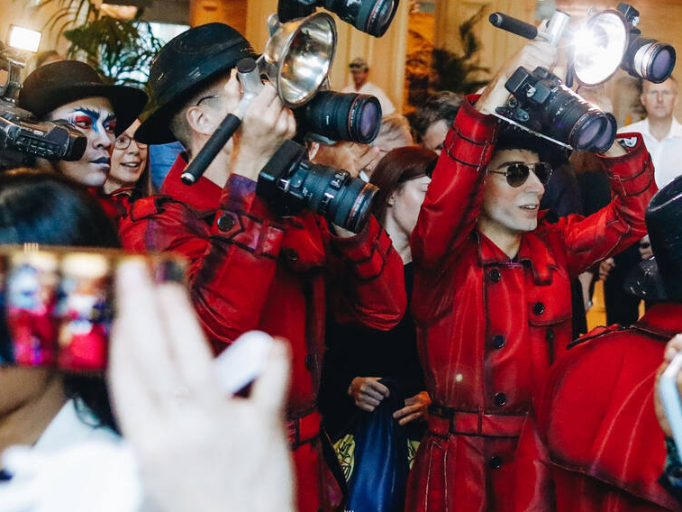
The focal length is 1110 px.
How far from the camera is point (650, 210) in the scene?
1.93 metres

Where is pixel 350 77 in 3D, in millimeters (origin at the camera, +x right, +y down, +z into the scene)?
(80, -1440, 8898)

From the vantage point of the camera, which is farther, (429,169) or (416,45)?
(416,45)

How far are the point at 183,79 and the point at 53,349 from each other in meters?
1.46

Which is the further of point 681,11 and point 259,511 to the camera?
point 681,11

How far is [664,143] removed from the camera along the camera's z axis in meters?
5.92

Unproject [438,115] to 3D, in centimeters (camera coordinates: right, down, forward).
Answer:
(37, -53, 418)

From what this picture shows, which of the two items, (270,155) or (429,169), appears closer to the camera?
(270,155)

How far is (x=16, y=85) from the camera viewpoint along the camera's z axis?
103 inches

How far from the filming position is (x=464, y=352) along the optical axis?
2480 millimetres

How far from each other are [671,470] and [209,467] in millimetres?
791

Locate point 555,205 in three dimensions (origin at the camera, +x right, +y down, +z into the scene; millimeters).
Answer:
(860, -201, 4411)

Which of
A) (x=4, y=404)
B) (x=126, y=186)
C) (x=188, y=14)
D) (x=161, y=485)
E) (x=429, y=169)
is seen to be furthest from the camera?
(x=188, y=14)

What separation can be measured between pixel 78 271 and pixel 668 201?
1.38 meters

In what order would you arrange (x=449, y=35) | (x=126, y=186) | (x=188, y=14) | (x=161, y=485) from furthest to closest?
(x=188, y=14)
(x=449, y=35)
(x=126, y=186)
(x=161, y=485)

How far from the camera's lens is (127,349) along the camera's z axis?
63 cm

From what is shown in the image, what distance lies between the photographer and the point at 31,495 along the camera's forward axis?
935 mm

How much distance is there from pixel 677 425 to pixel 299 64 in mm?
1003

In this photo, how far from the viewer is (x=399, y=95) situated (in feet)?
32.6

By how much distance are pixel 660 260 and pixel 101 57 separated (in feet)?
9.92

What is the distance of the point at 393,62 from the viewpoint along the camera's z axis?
9915 millimetres

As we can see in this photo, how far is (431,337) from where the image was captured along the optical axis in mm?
2543

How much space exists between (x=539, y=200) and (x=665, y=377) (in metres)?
1.56
